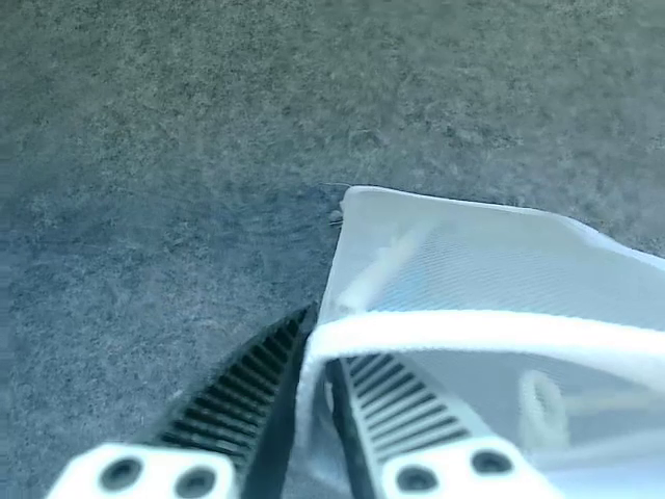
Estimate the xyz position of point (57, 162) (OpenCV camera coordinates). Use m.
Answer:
(-0.173, -0.055, 0.298)

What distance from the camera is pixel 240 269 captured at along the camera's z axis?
284 millimetres

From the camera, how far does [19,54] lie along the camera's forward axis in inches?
12.33

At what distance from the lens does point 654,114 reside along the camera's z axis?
304 millimetres

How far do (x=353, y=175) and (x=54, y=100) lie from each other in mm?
201

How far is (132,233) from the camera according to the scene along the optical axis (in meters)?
0.289

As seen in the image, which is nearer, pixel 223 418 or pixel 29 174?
pixel 223 418

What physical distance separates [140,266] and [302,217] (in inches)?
4.03

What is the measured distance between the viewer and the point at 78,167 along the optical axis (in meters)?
0.297

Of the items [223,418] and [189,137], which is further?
[189,137]

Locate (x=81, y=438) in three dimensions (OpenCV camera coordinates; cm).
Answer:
(-14.1, 10.6, 26.7)

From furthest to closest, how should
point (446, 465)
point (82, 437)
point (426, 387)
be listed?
point (82, 437) → point (426, 387) → point (446, 465)

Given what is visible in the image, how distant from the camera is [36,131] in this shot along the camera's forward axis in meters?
0.302

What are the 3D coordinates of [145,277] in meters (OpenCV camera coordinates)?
(-0.112, 0.016, 0.284)

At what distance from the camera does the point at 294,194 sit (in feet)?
0.962

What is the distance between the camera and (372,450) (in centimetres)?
8.2

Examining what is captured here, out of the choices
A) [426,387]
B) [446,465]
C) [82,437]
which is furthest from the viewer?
[82,437]

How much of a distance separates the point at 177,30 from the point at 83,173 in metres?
0.113

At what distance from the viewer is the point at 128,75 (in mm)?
309

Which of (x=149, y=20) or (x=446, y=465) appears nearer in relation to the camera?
(x=446, y=465)

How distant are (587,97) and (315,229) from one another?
19.7cm

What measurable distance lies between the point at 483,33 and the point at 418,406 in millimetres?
296

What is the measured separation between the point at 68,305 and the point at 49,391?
0.164 ft
